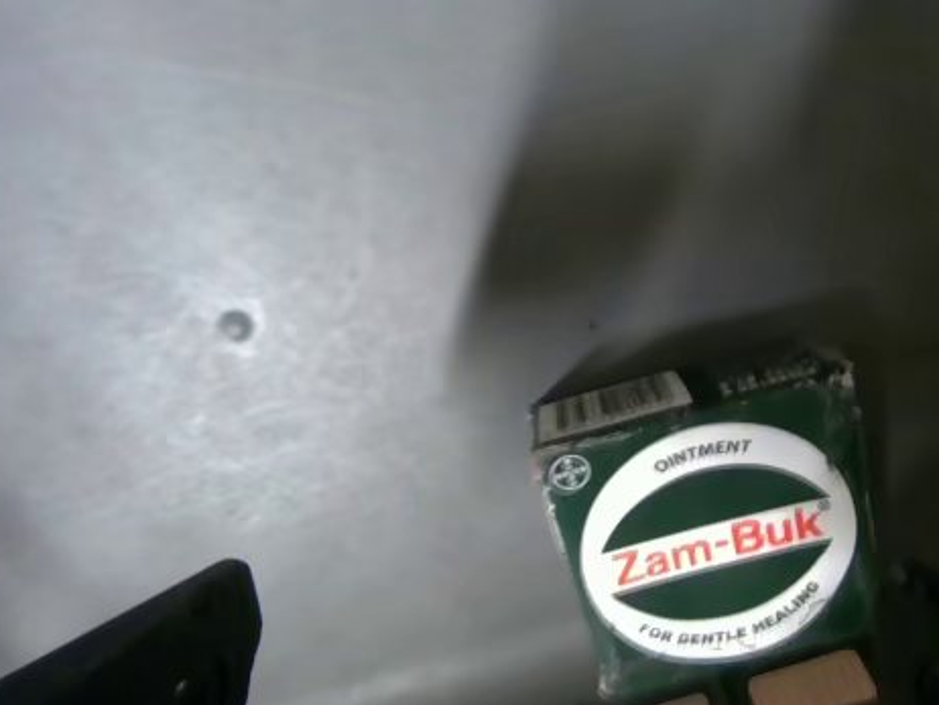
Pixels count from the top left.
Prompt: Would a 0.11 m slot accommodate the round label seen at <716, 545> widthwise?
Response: Yes

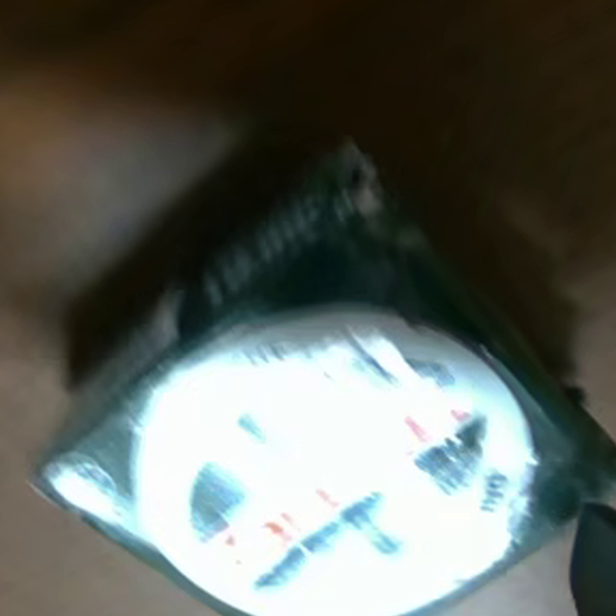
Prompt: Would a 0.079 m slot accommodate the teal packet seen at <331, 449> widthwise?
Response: Yes

